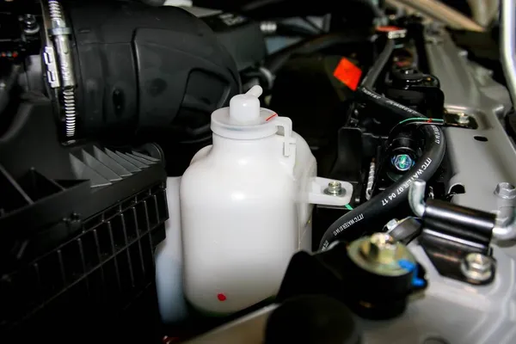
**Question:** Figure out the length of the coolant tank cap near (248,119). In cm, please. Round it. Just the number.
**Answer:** 6

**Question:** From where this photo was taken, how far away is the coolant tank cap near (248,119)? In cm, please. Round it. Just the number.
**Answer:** 58

